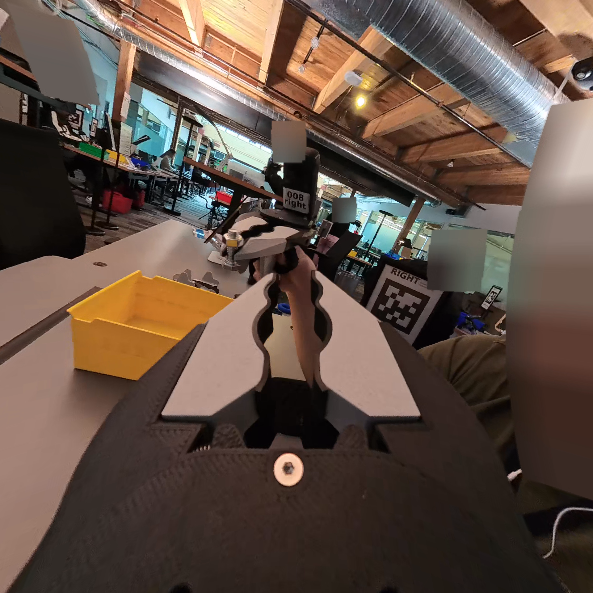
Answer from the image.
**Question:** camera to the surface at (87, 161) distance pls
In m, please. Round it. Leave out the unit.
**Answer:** 3.5

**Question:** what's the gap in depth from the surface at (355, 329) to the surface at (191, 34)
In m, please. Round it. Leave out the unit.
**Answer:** 4.0

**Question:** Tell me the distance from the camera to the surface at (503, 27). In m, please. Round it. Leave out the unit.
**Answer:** 2.4

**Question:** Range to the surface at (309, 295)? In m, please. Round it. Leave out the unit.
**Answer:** 0.4

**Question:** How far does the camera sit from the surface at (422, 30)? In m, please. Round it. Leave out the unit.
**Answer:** 1.9

